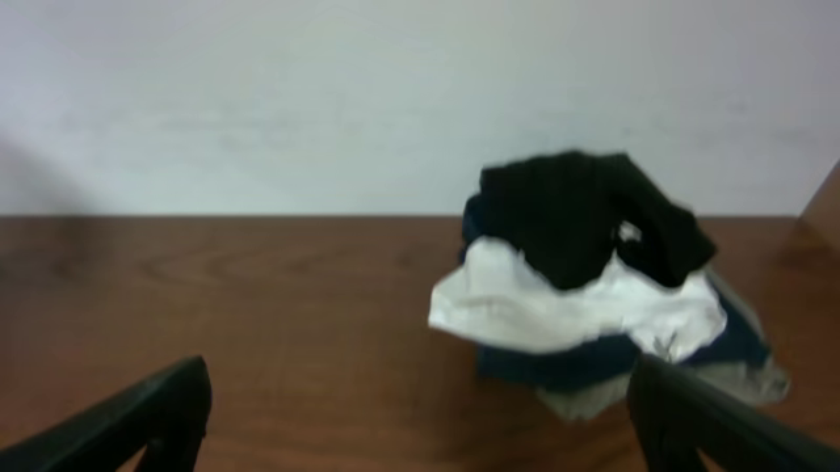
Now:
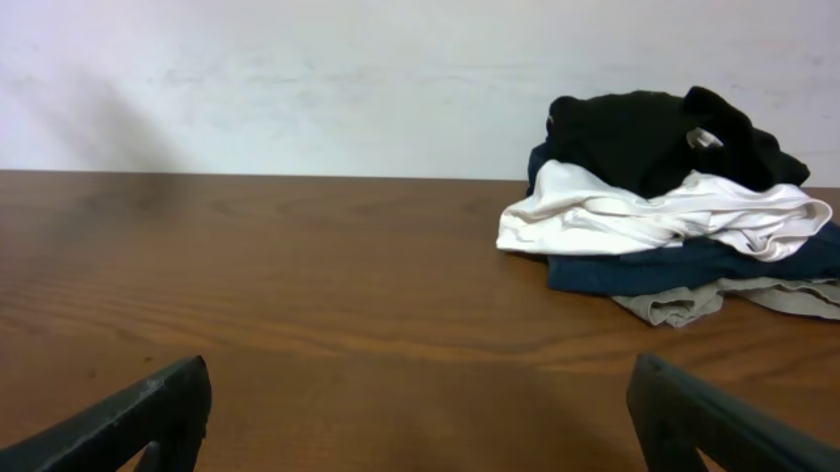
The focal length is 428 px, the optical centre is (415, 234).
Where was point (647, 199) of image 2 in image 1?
[567, 300]
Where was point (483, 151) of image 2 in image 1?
[420, 192]
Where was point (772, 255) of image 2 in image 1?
[673, 356]
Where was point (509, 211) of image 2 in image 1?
[440, 290]
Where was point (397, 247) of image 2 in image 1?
[331, 321]
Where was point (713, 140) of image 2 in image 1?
[631, 236]
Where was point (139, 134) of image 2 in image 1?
[43, 178]
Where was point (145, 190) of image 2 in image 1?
[59, 244]
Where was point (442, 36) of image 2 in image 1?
[370, 83]
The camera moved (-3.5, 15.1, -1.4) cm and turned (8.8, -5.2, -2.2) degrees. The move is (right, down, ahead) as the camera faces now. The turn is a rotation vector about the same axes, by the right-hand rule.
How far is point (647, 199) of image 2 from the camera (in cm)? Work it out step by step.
Same point in image 1: (567, 300)
Lens distortion: small
With the camera's turn undone = (567, 300) rotated by (-8.8, 5.2, 2.2) degrees = (615, 381)
Shift in y = 381 - 199 = 182 px
Pixels from centre = 381 - 234 = 147 px
Depth = (focal length × move down - pixels from centre × move ahead) / shift = (428 × 15.1 - 147 × (-1.4)) / 182 = (6462.8 - (-205.8)) / 182 = 6668.6 / 182 = 36.6 cm
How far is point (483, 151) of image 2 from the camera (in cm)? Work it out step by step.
Same point in image 1: (420, 192)
Lens distortion: small
With the camera's turn undone = (420, 192) rotated by (-8.8, 5.2, 2.2) degrees = (459, 259)
Shift in y = 259 - 151 = 108 px
Pixels from centre = 259 - 234 = 25 px
Depth = (focal length × move down - pixels from centre × move ahead) / shift = (428 × 15.1 - 25 × (-1.4)) / 108 = (6462.8 - (-35)) / 108 = 6497.8 / 108 = 60.2 cm
